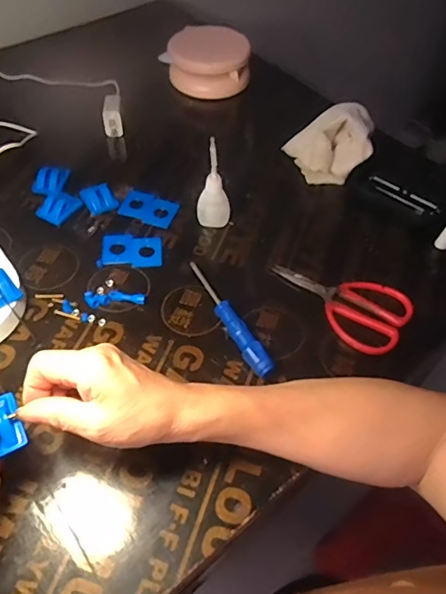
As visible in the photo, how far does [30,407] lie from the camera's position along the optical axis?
0.338 m

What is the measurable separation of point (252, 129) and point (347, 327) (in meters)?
0.328

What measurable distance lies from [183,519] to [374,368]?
22.5 cm

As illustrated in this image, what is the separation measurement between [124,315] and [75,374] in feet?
0.488

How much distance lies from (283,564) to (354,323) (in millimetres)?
860

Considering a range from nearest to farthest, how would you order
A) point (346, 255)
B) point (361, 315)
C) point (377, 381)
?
point (377, 381) < point (361, 315) < point (346, 255)

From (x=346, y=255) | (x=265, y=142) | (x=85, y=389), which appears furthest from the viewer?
(x=265, y=142)

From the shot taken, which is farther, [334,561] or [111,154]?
[334,561]

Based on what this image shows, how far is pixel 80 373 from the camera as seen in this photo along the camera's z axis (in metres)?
0.328

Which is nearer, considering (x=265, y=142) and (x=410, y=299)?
(x=410, y=299)

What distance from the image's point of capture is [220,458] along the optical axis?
387 mm

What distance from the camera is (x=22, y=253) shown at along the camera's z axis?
1.722 ft

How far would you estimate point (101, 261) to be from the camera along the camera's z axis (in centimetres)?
51.6

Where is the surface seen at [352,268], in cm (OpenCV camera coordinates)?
(14.0, -3.1, 51.4)

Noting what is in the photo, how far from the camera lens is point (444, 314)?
1.573ft

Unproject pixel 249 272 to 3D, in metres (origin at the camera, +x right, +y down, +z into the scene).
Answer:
(0.029, -0.026, 0.513)

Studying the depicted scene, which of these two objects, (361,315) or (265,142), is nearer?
(361,315)

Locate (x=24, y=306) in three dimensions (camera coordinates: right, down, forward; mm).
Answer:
(-192, 9, 466)

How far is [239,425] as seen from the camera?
343mm

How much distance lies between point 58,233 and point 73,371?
260 millimetres

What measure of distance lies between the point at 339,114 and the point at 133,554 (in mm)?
490

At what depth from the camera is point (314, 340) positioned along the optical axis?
0.459 m

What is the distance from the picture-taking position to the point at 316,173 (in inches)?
23.26
